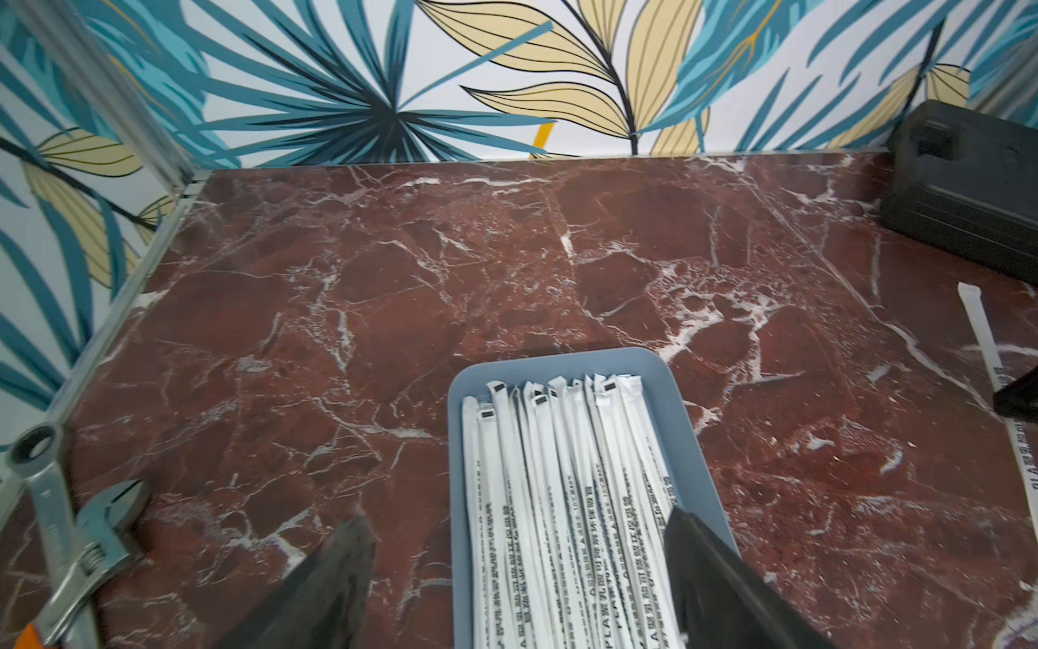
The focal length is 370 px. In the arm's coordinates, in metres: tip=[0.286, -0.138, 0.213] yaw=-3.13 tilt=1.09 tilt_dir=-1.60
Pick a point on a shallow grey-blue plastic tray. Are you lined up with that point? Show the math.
Shallow grey-blue plastic tray: at (629, 359)
Where the gripper would land if lowered vertically: (497, 572)
Error right in the image ~ 0.110 m
Error up in the image ~ 0.147 m
Image right, in the arm's axes = (cos(yaw), sin(yaw)) = (cos(-3.13), sin(-3.13)) = (-1.000, -0.012)
Image up, in the arm's axes = (-sin(yaw), cos(yaw)) = (0.012, -1.000)
Move = error right * image right + error up * image up = 0.110 * (-1.000, -0.012) + 0.147 * (0.012, -1.000) = (-0.108, -0.148) m
New position = tip + move = (0.286, -0.138) + (-0.108, -0.148) = (0.178, -0.286) m
Length of the move = sqrt((-0.108)**2 + (-0.148)**2) = 0.183 m
Lined up (within 0.02 m)? 0.183 >= 0.02, so no
